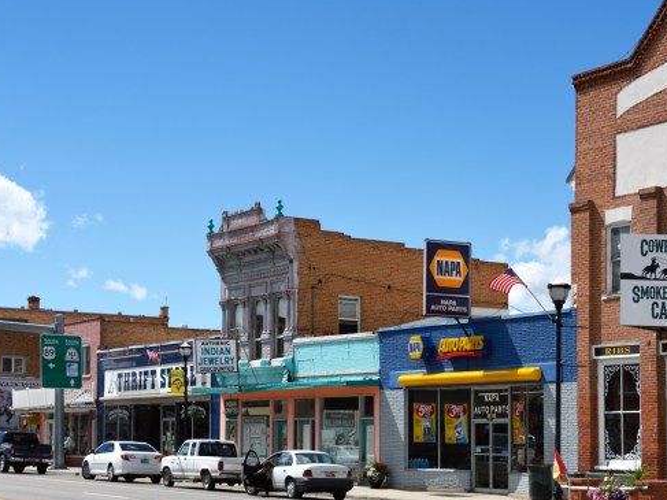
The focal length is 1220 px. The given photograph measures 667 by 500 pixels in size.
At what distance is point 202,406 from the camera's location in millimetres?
48672

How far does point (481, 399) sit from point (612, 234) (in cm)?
711

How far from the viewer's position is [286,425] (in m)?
43.6

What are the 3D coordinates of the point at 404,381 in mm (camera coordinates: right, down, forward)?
(2218, 4096, 37782)

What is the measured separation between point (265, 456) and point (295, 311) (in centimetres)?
547

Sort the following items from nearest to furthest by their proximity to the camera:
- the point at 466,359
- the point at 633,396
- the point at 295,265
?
the point at 633,396 < the point at 466,359 < the point at 295,265

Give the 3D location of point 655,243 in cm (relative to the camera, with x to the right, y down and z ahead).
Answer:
(727, -15, 2746)

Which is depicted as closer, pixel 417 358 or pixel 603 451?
pixel 603 451

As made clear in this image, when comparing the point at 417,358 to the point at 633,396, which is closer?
the point at 633,396

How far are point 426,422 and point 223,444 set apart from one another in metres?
6.55

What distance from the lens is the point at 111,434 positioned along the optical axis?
2223 inches

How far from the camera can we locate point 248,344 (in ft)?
153

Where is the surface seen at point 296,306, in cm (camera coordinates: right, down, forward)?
(-136, 206, 4465)

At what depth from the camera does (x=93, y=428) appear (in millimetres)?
58308

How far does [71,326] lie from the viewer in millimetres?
61491

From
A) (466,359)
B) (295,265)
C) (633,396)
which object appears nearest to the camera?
(633,396)

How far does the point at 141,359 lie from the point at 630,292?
30508mm

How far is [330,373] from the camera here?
41.7 metres

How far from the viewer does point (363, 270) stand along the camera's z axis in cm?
4756

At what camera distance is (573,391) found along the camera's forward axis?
31.9m

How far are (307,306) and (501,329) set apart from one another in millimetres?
11936

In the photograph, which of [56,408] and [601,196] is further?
[56,408]

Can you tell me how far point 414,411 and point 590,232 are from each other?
31.1 ft
